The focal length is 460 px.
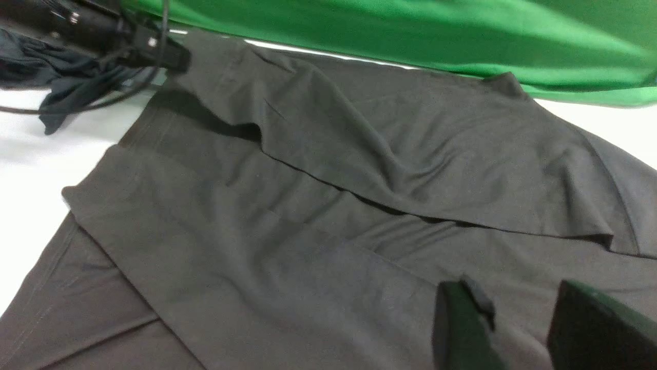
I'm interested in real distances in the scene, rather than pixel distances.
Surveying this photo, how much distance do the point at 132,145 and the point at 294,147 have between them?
0.564 feet

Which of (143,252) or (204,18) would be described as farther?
(204,18)

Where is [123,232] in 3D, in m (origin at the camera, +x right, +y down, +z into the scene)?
(-0.190, 0.038, 0.438)

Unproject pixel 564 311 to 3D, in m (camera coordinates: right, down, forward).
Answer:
(0.056, 0.028, 0.110)

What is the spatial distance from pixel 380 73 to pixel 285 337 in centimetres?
33.7

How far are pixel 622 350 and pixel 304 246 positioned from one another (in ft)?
1.164

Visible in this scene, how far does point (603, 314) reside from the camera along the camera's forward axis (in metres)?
0.099

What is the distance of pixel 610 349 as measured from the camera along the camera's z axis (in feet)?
0.309

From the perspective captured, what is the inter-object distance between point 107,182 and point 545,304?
1.402 ft

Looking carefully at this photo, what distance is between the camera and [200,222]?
448 mm

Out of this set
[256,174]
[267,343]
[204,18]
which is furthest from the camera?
[204,18]

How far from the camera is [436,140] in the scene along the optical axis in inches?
19.85

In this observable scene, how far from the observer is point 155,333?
15.43 inches

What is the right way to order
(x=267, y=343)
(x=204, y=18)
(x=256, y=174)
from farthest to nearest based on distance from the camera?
(x=204, y=18) > (x=256, y=174) > (x=267, y=343)

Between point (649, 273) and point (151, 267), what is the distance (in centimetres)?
44.1

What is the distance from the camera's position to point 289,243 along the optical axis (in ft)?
1.436

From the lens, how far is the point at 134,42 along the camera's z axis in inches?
17.04

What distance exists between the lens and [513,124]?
51.3 cm

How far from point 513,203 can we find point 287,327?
0.247 meters

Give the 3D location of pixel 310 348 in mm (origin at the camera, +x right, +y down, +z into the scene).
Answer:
(-14, 129, 386)

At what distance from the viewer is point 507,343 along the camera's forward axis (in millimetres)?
382

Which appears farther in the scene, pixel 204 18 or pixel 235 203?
pixel 204 18
